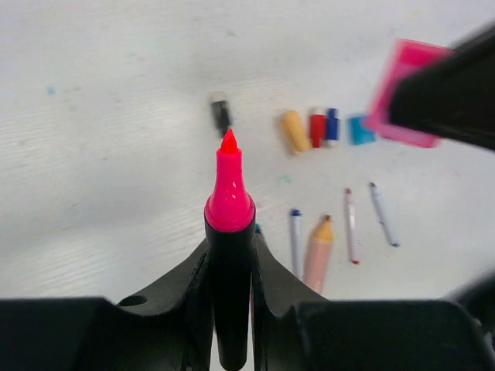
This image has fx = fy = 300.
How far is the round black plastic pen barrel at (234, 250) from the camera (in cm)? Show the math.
True size ≈ 1.4 cm
Endpoints: (209, 250), (250, 250)
Apparent size = 250 − 209 = 41 px
Depth = focal length × true size ÷ apparent size = 300 × 1.4 ÷ 41 = 10.2 cm
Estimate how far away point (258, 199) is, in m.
0.302
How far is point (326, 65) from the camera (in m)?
0.317
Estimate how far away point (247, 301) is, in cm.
12.1
